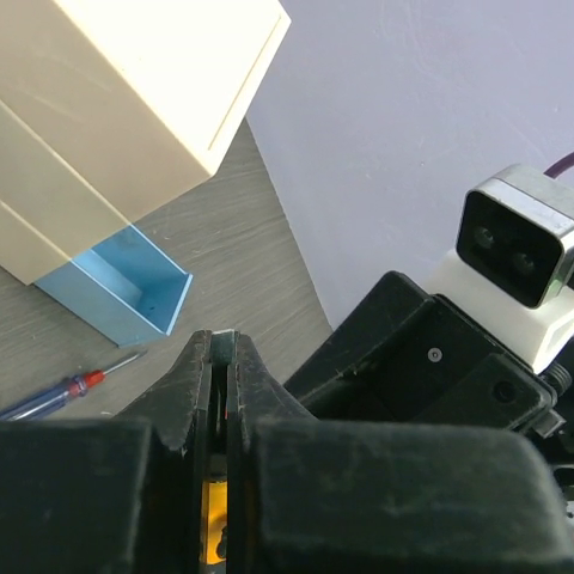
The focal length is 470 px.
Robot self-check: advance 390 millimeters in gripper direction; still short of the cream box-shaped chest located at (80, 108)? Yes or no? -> No
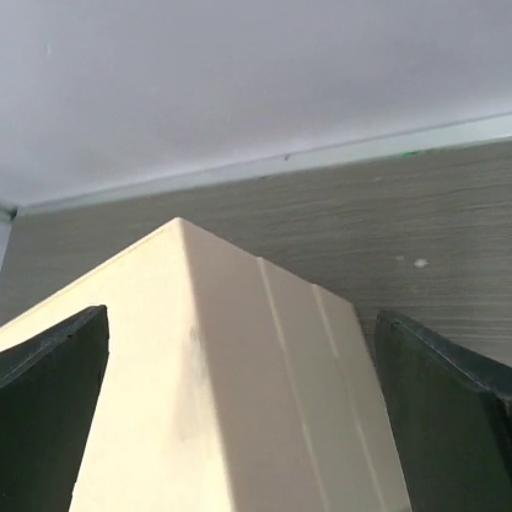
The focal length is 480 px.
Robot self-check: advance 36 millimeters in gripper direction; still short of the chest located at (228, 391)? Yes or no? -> No
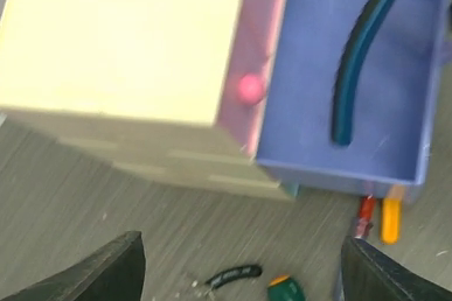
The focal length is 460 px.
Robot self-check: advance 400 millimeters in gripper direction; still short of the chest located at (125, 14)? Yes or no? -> No
